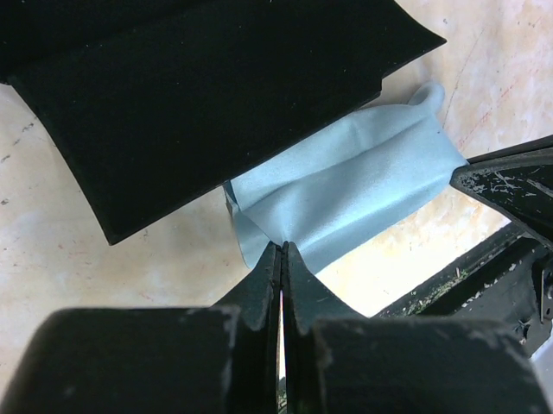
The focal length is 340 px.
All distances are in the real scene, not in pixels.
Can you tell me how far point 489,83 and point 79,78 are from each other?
0.233m

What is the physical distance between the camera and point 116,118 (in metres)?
0.112

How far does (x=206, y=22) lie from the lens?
4.78 inches

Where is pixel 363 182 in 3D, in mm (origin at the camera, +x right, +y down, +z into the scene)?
(39, -12, 161)

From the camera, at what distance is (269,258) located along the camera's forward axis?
12.1cm

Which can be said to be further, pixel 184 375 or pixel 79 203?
pixel 79 203

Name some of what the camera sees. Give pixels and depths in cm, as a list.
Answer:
- light-blue cloth (346, 191): 15.8 cm

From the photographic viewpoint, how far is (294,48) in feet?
0.434

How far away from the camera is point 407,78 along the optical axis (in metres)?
0.183

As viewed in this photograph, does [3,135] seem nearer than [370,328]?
No

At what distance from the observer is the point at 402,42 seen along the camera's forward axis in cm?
14.4

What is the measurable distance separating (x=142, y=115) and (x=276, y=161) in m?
0.058

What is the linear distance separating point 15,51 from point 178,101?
4.8 centimetres

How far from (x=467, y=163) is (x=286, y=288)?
0.448 feet

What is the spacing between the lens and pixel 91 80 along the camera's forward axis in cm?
10.8

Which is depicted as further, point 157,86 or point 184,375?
point 157,86

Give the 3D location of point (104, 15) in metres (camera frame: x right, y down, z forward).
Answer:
(-0.057, -0.063, 0.109)

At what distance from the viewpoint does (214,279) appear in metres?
0.153
